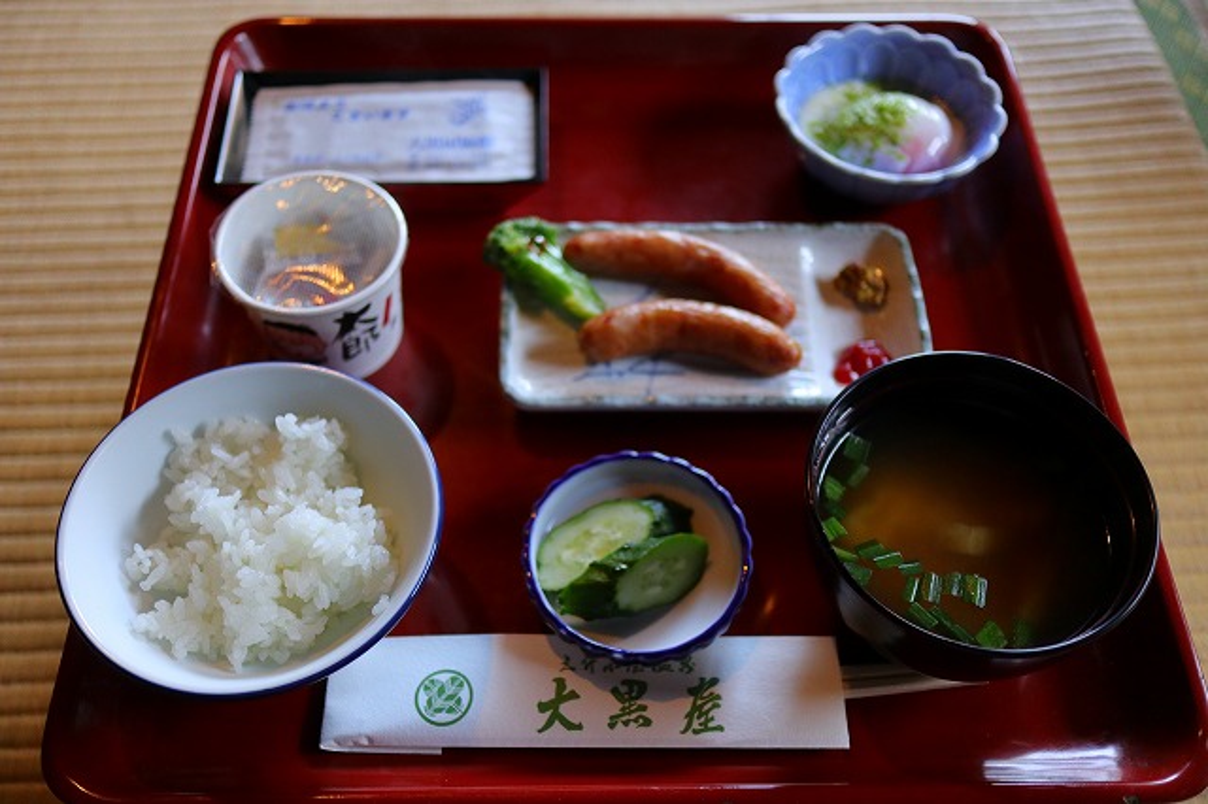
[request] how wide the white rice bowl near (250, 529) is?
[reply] Somewhere near 13 centimetres.
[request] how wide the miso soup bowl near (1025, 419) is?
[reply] Somewhere near 12 centimetres.
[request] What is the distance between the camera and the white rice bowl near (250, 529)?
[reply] The camera is 44 centimetres from the white rice bowl near (250, 529).
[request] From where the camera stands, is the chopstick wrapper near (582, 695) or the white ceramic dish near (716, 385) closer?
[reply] That would be the chopstick wrapper.
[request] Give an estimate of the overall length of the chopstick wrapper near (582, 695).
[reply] My estimate is 17 centimetres.
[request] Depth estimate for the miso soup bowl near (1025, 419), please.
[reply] Approximately 46 centimetres.
